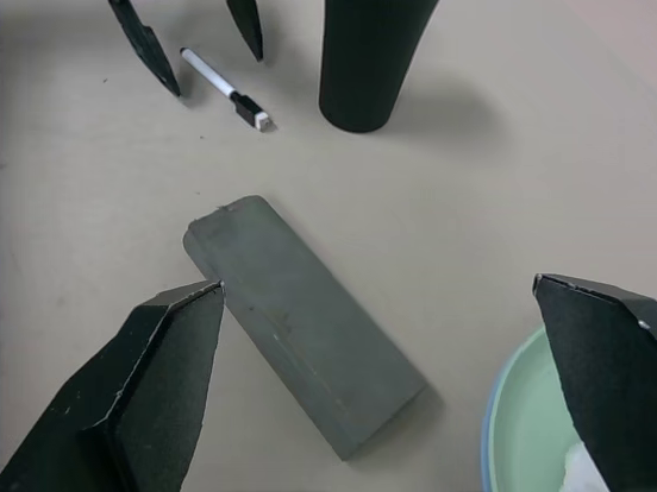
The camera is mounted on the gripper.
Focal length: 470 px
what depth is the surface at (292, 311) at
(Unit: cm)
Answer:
25.4 centimeters.
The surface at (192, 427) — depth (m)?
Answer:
0.084 meters.
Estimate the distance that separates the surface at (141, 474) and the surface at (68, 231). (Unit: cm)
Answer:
27.2 centimeters.
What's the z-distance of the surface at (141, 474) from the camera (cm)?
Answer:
6.4 centimeters.
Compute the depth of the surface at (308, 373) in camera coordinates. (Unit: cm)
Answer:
23.5 centimeters.
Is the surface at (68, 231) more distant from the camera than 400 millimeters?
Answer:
No.
